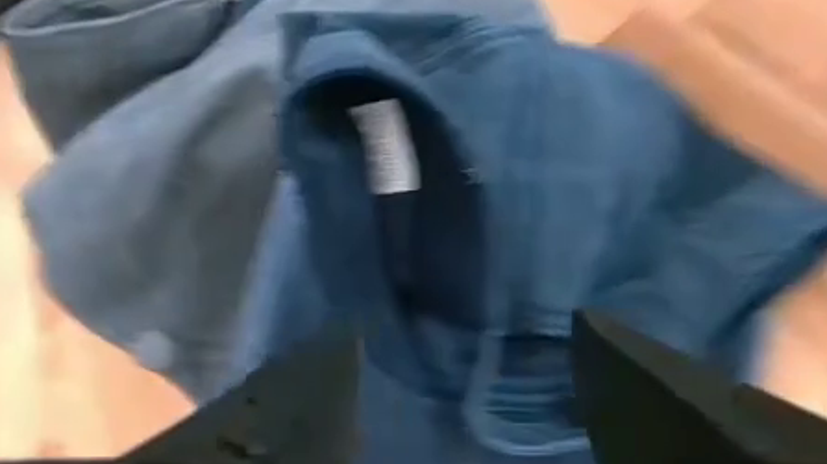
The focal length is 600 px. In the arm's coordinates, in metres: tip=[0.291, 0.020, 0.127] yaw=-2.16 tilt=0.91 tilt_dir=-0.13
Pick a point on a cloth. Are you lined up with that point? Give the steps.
Cloth: at (580, 206)
Spot straight below the gripper: (634, 416)
Offset right in the image: about 0.002 m
Offset up in the image: about 0.059 m
Image right, in the arm's axes = (cos(yaw), sin(yaw)) = (cos(-2.16), sin(-2.16)) = (-0.556, -0.831)
Image up, in the arm's axes = (-sin(yaw), cos(yaw)) = (0.831, -0.556)
Move = offset right * image right + offset up * image up = 0.002 * (-0.556, -0.831) + 0.059 * (0.831, -0.556) = (0.048, -0.034) m
New position = tip + move = (0.291, 0.020) + (0.048, -0.034) = (0.339, -0.014) m
Distance to move = sqrt(0.048^2 + (-0.034)^2) = 0.059 m
Lined up (within 0.02 m)? 0.059 >= 0.02, so no
